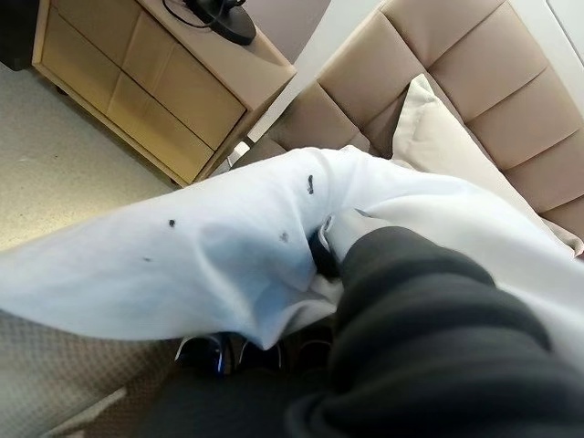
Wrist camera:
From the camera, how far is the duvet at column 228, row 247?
about 0.086 m

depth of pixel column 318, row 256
about 0.100 m

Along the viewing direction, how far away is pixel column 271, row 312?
about 0.097 m

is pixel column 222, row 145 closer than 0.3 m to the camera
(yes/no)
no

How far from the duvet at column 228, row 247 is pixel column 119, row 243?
about 0.031 m

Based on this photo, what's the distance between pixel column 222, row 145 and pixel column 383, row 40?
about 0.442 m

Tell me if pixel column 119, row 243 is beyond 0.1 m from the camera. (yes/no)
no

